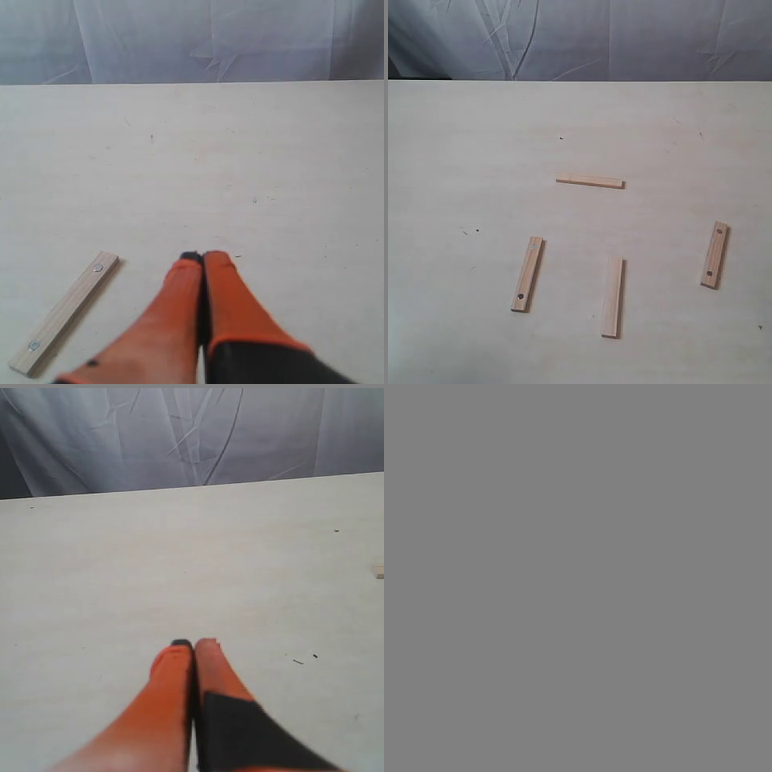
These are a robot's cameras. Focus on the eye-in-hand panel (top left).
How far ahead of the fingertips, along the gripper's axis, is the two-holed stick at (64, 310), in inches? 5.9 inches
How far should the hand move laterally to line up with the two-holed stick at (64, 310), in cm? left by 10.7 centimeters
